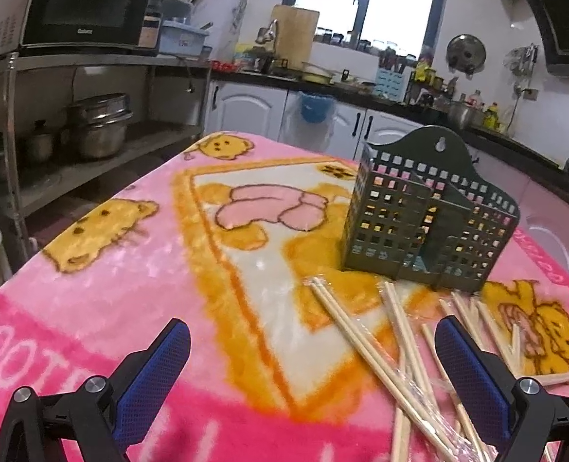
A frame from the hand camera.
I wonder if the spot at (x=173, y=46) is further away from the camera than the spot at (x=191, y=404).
Yes
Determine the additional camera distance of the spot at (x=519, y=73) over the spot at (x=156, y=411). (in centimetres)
Close to 122.7 centimetres.
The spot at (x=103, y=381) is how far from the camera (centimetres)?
It's 6.5 centimetres away.
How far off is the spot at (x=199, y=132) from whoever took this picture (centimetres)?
Depth: 152.4 centimetres.
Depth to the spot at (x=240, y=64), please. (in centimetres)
Depth: 178.2 centimetres.
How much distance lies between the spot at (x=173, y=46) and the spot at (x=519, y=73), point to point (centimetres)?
approx 204.2 centimetres
